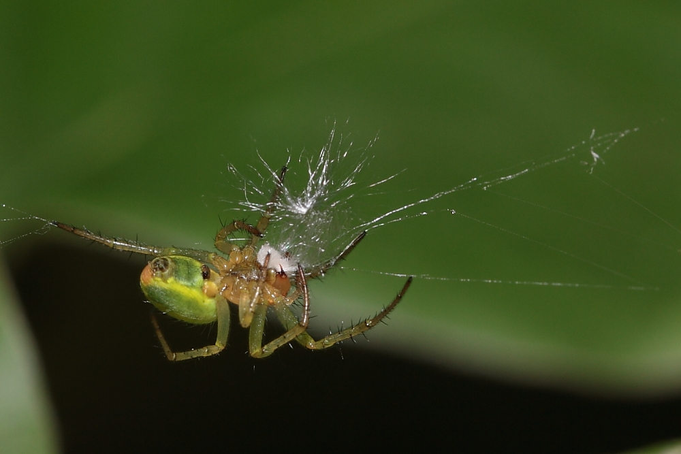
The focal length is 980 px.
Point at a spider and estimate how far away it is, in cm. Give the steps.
Position in the image: (238, 286)
Edge pixels: (52, 223), (390, 310)
Size in the image = √((390 - 52)² + (310 - 223)²) = 349 px
Physical size ≈ 1.3 cm
Depth = focal length · physical size / size in the image = 980 · 1.3 / 349 = 3.7 cm
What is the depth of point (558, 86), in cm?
4.1
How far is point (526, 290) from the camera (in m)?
0.042
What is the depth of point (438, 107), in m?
0.042
